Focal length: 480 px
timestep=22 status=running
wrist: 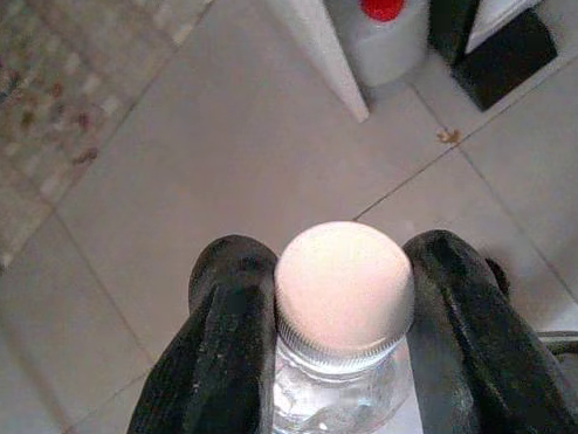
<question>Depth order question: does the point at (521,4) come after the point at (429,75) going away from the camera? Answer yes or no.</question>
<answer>no</answer>
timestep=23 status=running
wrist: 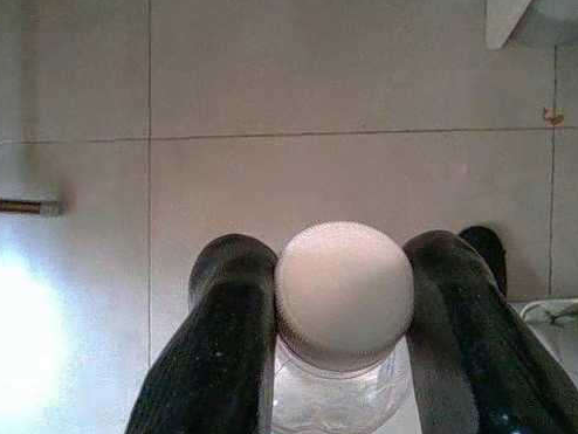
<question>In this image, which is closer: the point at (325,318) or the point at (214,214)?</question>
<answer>point at (325,318)</answer>
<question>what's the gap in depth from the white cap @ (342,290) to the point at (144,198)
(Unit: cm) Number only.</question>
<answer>64.2</answer>
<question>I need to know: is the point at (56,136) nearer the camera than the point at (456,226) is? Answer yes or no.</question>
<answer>no</answer>
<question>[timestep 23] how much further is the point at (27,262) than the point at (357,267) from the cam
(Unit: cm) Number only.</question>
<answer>69.0</answer>
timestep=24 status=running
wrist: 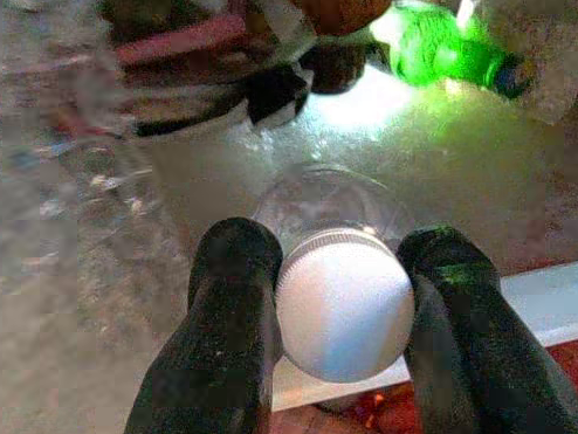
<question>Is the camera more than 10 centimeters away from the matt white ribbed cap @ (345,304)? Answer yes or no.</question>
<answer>no</answer>
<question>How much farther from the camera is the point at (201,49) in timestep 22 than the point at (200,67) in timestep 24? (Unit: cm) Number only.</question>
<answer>43.4</answer>
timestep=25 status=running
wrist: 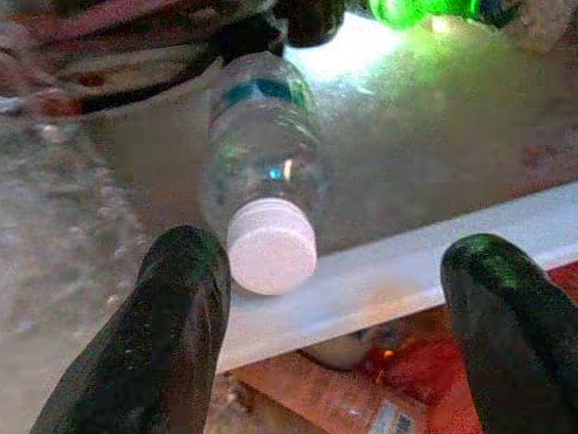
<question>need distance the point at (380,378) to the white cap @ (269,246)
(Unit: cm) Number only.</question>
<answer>21.4</answer>
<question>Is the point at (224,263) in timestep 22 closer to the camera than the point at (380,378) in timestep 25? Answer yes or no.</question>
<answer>yes</answer>
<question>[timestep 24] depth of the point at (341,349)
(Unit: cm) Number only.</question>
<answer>8.6</answer>
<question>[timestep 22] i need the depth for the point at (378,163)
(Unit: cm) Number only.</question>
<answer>64.7</answer>
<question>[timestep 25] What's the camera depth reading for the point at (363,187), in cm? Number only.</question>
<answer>21.8</answer>
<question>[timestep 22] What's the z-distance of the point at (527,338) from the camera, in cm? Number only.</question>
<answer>6.4</answer>
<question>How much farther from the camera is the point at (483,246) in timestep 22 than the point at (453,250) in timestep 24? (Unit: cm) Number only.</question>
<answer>51.8</answer>
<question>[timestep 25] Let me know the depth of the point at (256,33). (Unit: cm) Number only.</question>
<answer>30.5</answer>
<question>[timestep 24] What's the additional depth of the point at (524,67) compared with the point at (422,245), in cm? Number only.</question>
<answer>24.4</answer>
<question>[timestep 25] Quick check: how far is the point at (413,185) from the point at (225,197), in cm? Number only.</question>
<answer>8.8</answer>
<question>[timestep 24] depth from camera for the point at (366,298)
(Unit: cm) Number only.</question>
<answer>8.6</answer>
